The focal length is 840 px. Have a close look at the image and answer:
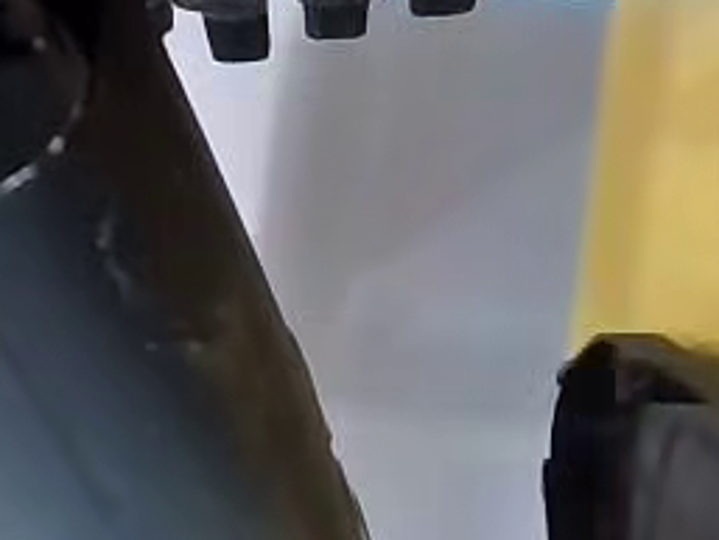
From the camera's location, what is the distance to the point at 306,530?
3.01 inches

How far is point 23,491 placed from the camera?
2.50 inches

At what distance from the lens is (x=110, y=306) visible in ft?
0.195

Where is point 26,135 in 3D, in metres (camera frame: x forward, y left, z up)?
(0.053, 0.022, 0.009)

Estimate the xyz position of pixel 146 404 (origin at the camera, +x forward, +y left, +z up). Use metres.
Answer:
(0.063, 0.016, -0.010)

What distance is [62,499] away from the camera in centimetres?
6.4

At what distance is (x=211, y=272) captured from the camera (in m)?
0.067

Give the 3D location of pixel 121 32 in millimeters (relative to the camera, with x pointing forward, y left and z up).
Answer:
(60, 18, 18)

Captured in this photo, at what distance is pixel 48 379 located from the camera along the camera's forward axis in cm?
5.9

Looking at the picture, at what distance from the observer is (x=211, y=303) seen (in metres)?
0.066

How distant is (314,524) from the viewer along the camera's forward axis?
0.254 feet

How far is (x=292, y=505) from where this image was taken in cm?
7.5
